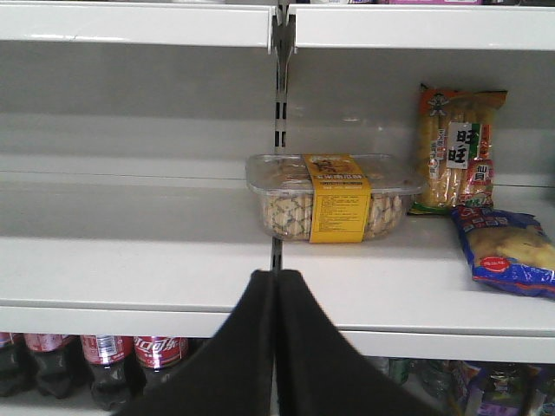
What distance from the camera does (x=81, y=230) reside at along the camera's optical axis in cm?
61.6

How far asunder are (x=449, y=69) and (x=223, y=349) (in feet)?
2.30

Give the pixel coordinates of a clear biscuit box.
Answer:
(334,195)

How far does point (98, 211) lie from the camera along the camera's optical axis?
2.209ft

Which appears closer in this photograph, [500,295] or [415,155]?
[500,295]

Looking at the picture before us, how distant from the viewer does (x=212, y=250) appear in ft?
1.87

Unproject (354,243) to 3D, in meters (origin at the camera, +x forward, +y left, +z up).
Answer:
(0.587, -0.105, -0.065)

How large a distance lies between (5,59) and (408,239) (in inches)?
27.45

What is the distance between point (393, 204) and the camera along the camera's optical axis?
56.6cm

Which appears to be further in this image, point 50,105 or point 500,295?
point 50,105

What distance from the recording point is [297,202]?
555 mm

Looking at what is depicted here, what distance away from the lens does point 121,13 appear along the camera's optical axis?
1.131 ft

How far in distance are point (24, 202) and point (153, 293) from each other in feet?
1.20

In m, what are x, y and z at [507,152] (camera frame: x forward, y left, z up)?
(0.732, -0.390, 0.075)

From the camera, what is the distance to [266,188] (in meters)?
0.55

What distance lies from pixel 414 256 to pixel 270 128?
324 mm

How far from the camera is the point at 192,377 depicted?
6.7cm

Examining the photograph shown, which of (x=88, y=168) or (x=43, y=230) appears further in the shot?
(x=88, y=168)
